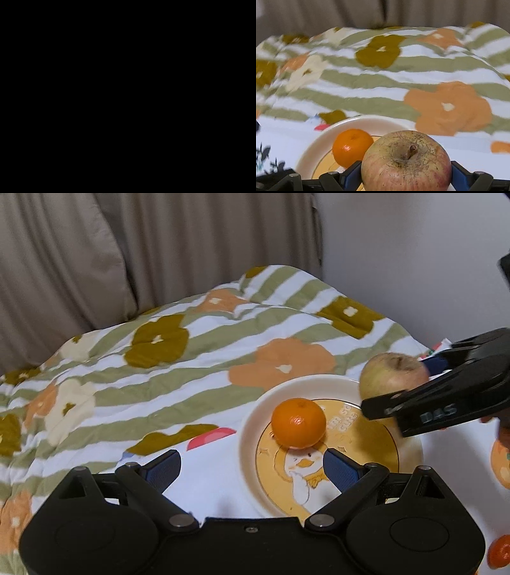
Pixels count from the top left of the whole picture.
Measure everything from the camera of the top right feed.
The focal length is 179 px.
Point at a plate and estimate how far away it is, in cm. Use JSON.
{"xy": [313, 146], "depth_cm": 24.4}
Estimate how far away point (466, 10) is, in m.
0.942
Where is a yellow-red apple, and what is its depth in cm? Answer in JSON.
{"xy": [406, 170], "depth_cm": 10.7}
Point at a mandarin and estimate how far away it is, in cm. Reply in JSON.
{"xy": [352, 147], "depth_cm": 21.8}
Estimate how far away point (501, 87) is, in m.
0.563
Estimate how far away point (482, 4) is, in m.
0.880
